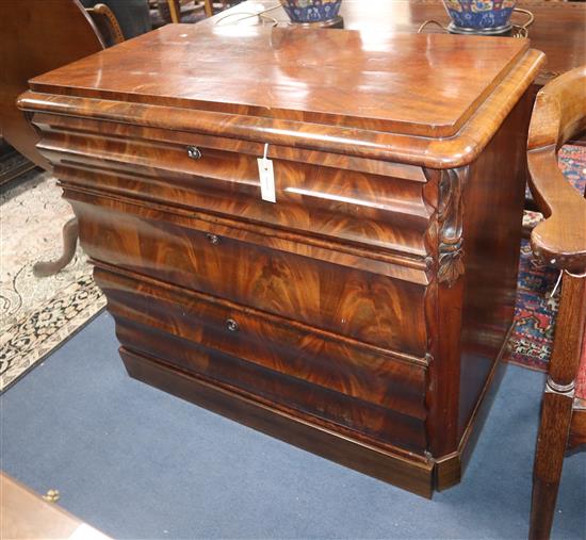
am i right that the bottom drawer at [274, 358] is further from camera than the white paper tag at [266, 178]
Yes

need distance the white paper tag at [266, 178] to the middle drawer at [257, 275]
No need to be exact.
roughly 0.3 metres

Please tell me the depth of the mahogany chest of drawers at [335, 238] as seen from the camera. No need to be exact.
It's roughly 2.0 metres from the lens.

